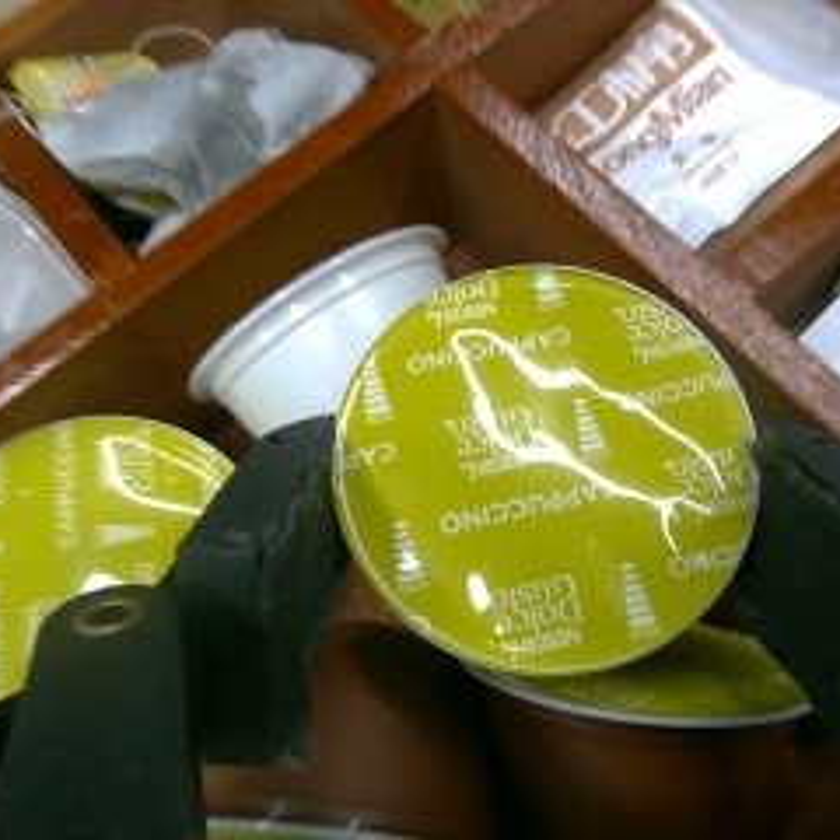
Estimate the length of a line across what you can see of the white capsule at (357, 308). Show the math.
Physical size ≈ 4.7 cm
Edges: (228, 411), (447, 237)
Apparent size = sqrt((447 - 228)^2 + (411 - 237)^2) = 280 px
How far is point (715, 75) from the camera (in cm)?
14.2
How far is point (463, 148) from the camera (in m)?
0.131
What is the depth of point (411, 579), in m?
0.077
